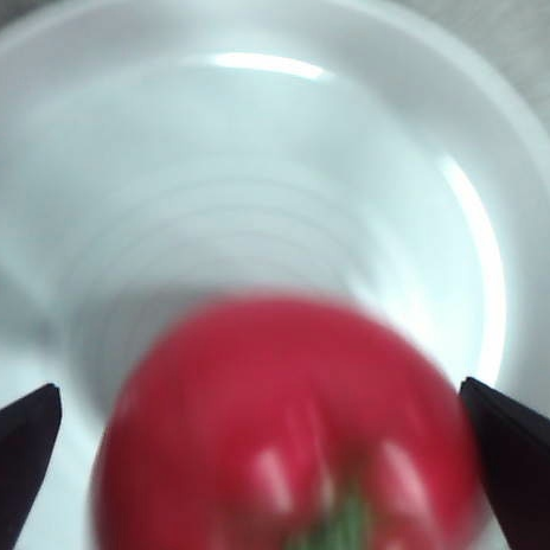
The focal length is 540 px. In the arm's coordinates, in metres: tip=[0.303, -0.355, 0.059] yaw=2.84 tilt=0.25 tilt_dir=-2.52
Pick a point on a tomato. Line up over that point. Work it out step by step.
Tomato: pixel (289, 432)
Going straight down, the gripper lands at: (266, 395)
Error right in the picture ≈ 0.002 m
Error up in the picture ≈ 0.002 m
Picture right, in the arm's axes = (cos(yaw), sin(yaw)) = (cos(2.84), sin(2.84)) = (-0.955, 0.297)
Picture up, in the arm's axes = (-sin(yaw), cos(yaw)) = (-0.297, -0.955)
Move = error right · picture right + error up · picture up = 0.002 · (-0.955, 0.297) + 0.002 · (-0.297, -0.955) = (-0.003, -0.001) m
New position = tip + move = (0.303, -0.355) + (-0.003, -0.001) = (0.300, -0.356) m
Distance to move = √((-0.003)² + (-0.001)²) = 0.003 m
Lined up already (within 0.02 m)? 0.003 < 0.02, so yes
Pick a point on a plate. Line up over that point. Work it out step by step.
Plate: pixel (231, 159)
Going straight down, the gripper lands at: (266, 395)
Error right in the picture ≈ -0.005 m
Error up in the picture ≈ 0.054 m
Picture right, in the arm's axes = (cos(yaw), sin(yaw)) = (cos(2.84), sin(2.84)) = (-0.955, 0.297)
Picture up, in the arm's axes = (-sin(yaw), cos(yaw)) = (-0.297, -0.955)
Move = error right · picture right + error up · picture up = -0.005 · (-0.955, 0.297) + 0.054 · (-0.297, -0.955) = (-0.011, -0.053) m
New position = tip + move = (0.303, -0.355) + (-0.011, -0.053) = (0.292, -0.408) m
Distance to move = √((-0.011)² + (-0.053)²) = 0.054 m
Lined up already (within 0.02 m)? 0.054 ≥ 0.02, so no
